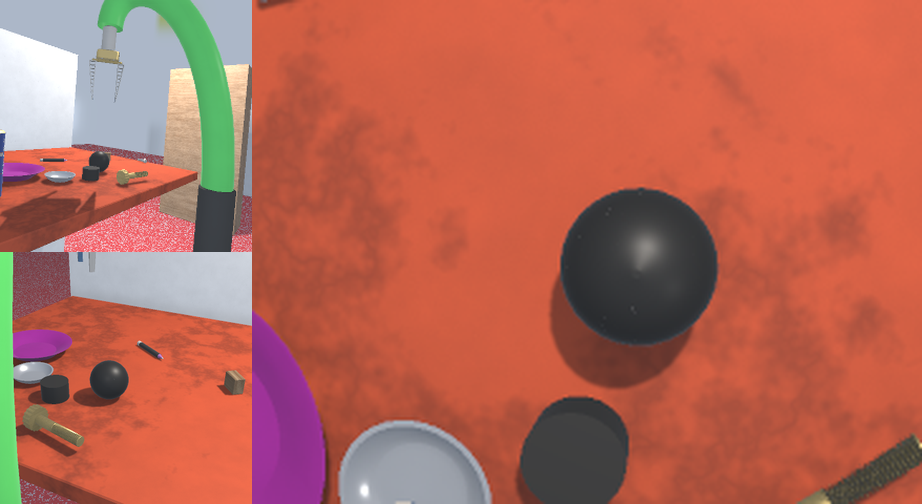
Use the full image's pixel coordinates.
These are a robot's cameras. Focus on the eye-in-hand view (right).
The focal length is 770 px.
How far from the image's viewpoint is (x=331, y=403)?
1.238 ft

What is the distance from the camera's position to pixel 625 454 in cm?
33.1

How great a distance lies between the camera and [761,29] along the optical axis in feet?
1.132

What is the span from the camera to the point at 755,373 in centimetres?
35.5

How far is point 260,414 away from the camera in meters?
0.378

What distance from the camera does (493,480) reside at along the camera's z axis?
1.217 ft

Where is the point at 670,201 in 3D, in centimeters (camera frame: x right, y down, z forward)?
(3.4, -2.0, 30.8)

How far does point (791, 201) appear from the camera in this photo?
349 mm

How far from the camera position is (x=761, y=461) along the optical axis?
35.7 cm
